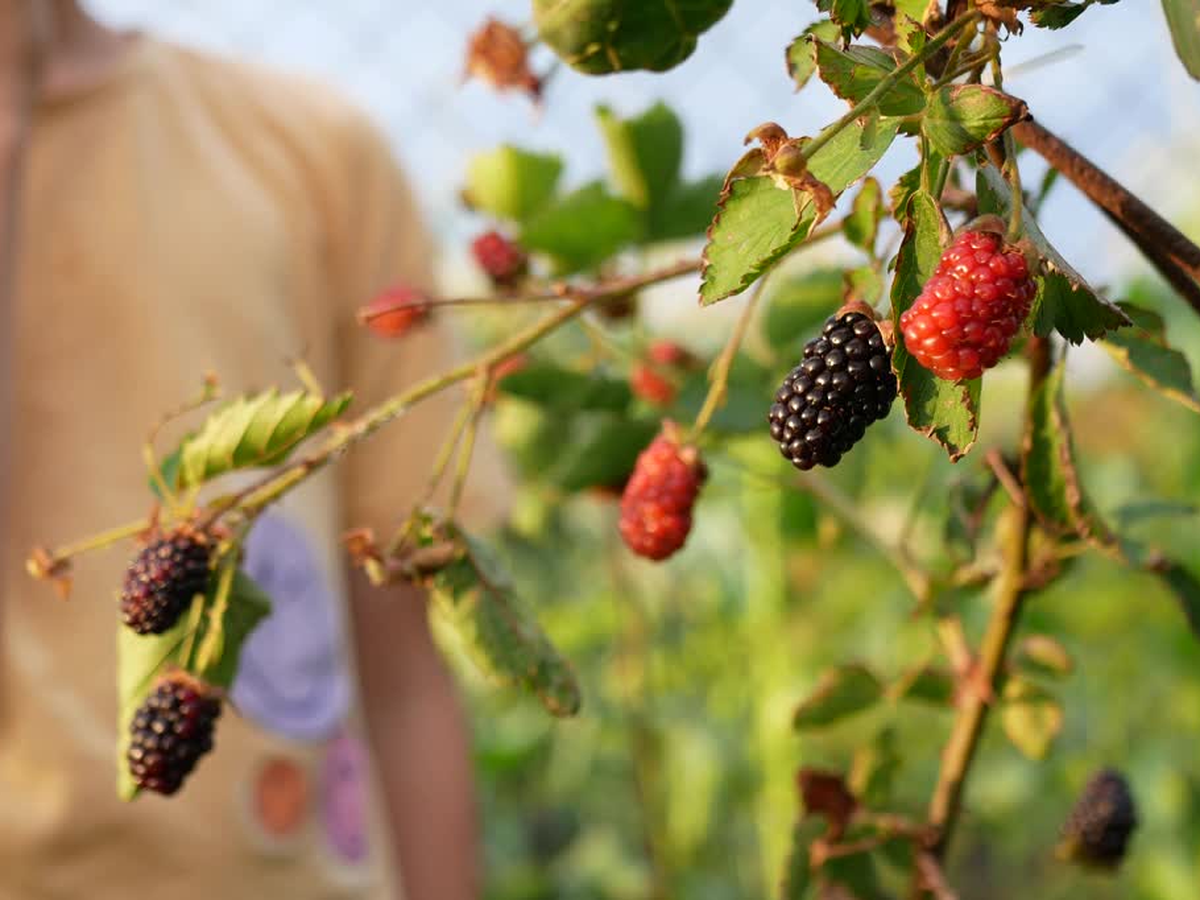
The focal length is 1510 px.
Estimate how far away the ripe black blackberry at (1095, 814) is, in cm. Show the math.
Edges: (1121, 772), (1085, 870)
Actual size ≈ 3.3 cm
Size in the image = √((1121 - 1085)² + (870 - 772)²) = 104 px
Depth = focal length · actual size / size in the image = 1510 · 3.3 / 104 = 47.9 cm
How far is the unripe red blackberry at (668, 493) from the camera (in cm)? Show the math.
Edges: (679, 428), (638, 558)
Actual size ≈ 3.6 cm
Size in the image = √((679 - 638)² + (558 - 428)²) = 136 px
Depth = focal length · actual size / size in the image = 1510 · 3.6 / 136 = 40.0 cm
